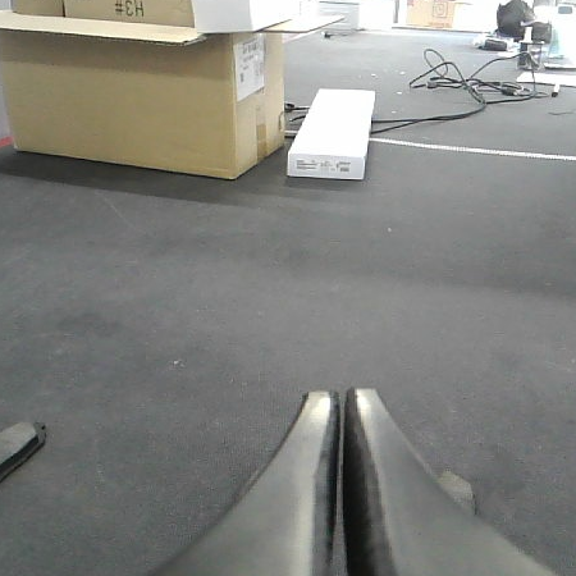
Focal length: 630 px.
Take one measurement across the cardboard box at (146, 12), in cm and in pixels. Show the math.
True span ≈ 39.1 cm
Edge pixels: (65, 12), (297, 12)
Span in pixels = 297 - 65 = 232 px
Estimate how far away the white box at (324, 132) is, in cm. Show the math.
True span ≈ 13.4 cm
Edge pixels: (301, 129), (368, 138)
Span in pixels = √((368 - 301)² + (138 - 129)²) = 68 px
Depth = focal length × true span / span in pixels = 630 × 13.4 / 68 = 124.1 cm
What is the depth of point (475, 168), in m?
1.204
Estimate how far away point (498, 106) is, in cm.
169.2
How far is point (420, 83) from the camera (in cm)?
196.8
